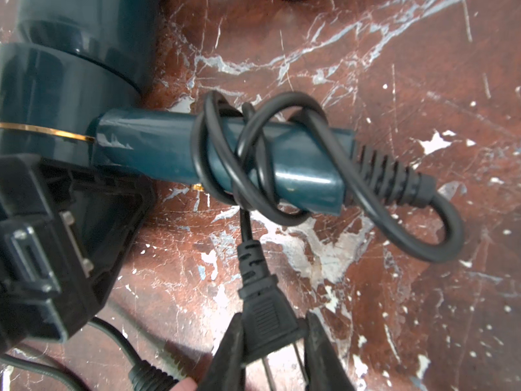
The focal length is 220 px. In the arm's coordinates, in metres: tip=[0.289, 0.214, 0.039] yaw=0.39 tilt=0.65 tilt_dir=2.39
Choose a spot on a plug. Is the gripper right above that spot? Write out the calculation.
Plug: at (272, 325)
Where the gripper would land: (274, 322)
Offset right in the image ≈ 0.003 m
Offset up in the image ≈ 0.005 m
Image right, in the arm's axes = (cos(yaw), sin(yaw)) = (cos(0.39), sin(0.39)) = (0.925, 0.380)
Image up, in the arm's axes = (-sin(yaw), cos(yaw)) = (-0.380, 0.925)
Move = offset right × image right + offset up × image up = 0.003 × (0.925, 0.380) + 0.005 × (-0.380, 0.925) = (0.001, 0.006) m
Goal = tip + move = (0.289, 0.214) + (0.001, 0.006) = (0.290, 0.220) m
Length of the move = √(0.001² + 0.006²) = 0.006 m
Lined up (within 0.02 m)? 0.006 < 0.02, so yes
